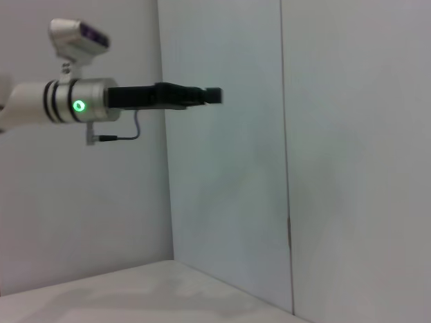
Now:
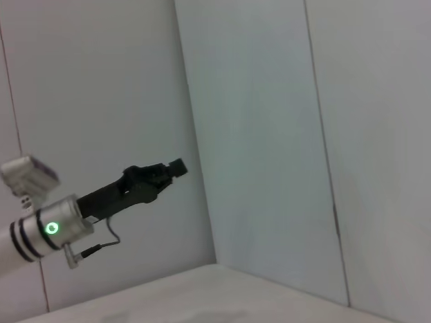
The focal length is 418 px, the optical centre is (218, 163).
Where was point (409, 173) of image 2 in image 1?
[358, 196]
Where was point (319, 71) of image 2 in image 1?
[287, 89]
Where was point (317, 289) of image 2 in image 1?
[266, 295]
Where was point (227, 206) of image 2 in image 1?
[189, 206]
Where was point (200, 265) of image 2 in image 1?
[157, 260]
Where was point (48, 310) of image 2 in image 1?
[0, 295]
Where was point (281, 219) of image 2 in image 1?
[239, 225]
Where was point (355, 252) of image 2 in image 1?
[303, 264]
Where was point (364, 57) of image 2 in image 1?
[328, 83]
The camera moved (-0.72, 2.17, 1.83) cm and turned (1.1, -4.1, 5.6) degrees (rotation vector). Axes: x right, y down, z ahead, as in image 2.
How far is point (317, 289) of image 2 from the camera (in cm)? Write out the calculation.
In image 1: (266, 295)
Lens distortion: small
Corrected for the turn = (266, 295) rotated by (-1.1, 4.1, -5.6) degrees = (310, 299)
Disparity in y = 299 − 289 = 10 px
Pixels from centre = 299 − 163 = 136 px
Depth = (focal length × move down − pixels from centre × move ahead) / disparity = (418 × 2.17 − 136 × 1.83) / 10 = (907.06 − 248.88) / 10 = 658.18 / 10 = 65.8 cm
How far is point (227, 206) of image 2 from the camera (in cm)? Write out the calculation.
In image 1: (189, 206)
Lens distortion: small
Corrected for the turn = (189, 206) rotated by (-1.1, 4.1, -5.6) degrees = (224, 215)
Disparity in y = 215 − 206 = 9 px, too small to triangulate
Depth by eye ≈ 87.0 cm
